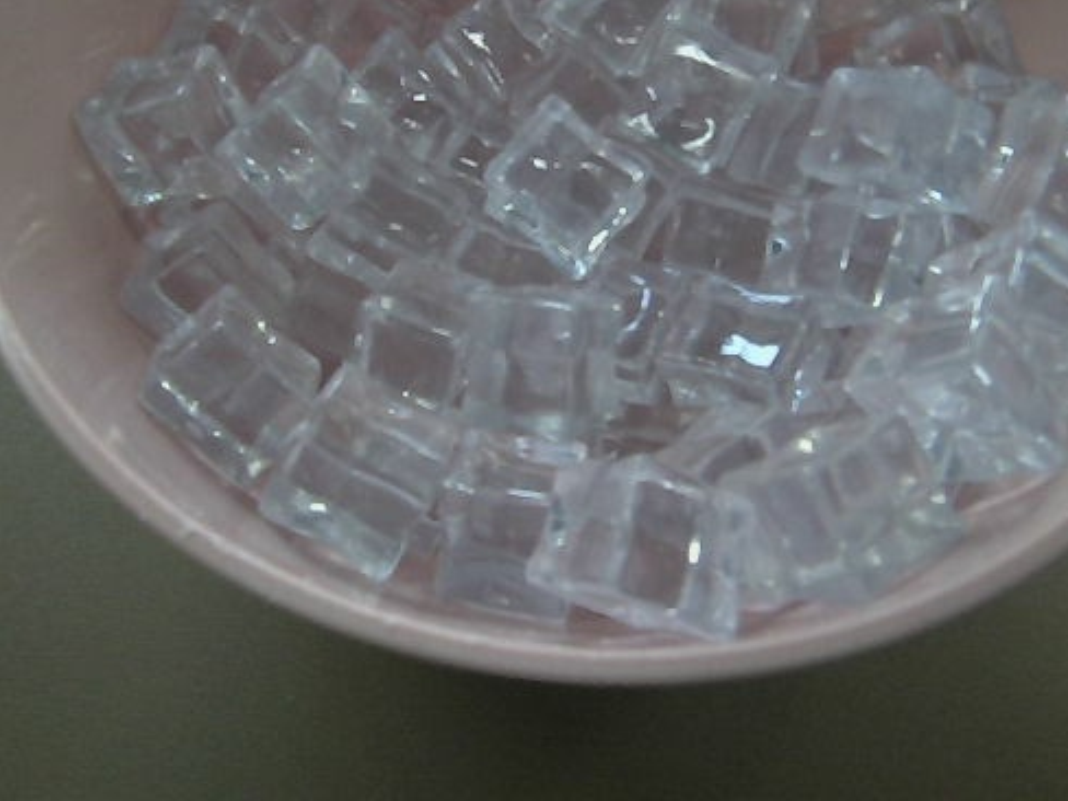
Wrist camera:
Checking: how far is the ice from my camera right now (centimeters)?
19

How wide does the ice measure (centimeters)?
3

